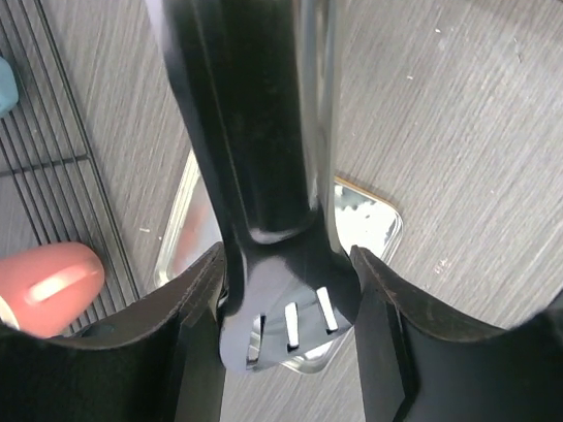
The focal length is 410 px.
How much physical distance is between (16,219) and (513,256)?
478mm

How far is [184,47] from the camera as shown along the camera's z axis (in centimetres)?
7.2

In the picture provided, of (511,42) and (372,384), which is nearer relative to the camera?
(372,384)

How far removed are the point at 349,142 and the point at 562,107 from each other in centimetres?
14.5

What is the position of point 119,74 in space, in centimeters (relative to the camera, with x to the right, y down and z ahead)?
(-14.0, -11.8, 35.2)

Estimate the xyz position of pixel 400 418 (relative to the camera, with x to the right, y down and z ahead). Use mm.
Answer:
(23, 40, 77)

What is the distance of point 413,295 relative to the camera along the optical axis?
3.66 inches

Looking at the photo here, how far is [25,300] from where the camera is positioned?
1.041 ft

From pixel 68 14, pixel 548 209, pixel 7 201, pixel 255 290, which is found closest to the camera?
pixel 255 290

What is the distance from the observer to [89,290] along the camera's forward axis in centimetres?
38.0

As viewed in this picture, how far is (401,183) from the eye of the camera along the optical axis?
307mm

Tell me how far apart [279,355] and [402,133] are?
0.211 m

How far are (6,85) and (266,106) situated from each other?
0.366 meters

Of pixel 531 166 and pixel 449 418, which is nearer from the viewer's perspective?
pixel 449 418

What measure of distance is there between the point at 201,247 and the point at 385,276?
0.292 metres

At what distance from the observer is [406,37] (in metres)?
0.274

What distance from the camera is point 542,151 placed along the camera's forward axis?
10.62 inches

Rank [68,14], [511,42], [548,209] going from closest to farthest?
1. [511,42]
2. [548,209]
3. [68,14]

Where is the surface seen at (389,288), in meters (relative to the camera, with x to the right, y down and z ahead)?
(0.026, 0.019, 0.098)

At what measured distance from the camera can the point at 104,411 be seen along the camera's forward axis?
5.5 cm

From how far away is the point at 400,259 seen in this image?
32.7 centimetres

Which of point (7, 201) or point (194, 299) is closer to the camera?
point (194, 299)

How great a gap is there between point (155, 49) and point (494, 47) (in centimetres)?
25.7
